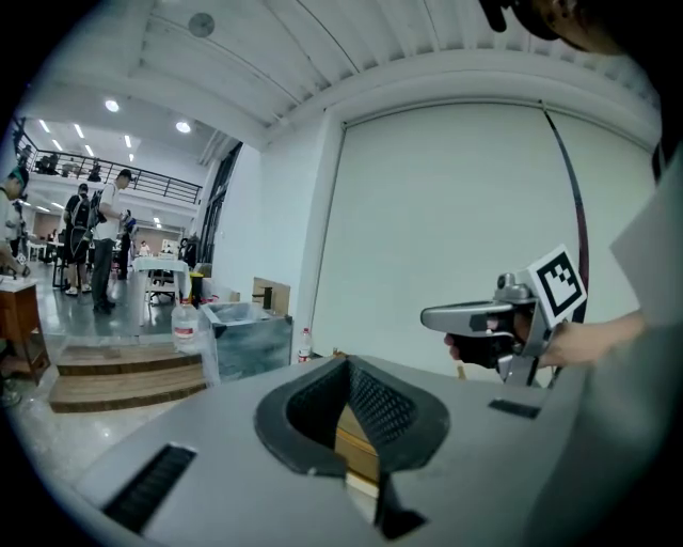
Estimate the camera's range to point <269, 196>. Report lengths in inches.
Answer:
Looks like 59 in.
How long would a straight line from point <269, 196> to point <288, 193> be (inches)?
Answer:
~14 in
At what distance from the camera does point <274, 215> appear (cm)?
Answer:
It's roughly 138 cm from the lens.
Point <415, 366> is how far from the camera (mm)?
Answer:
836 mm from the camera.
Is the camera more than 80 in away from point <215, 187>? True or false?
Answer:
true
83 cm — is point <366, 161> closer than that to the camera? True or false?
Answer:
false
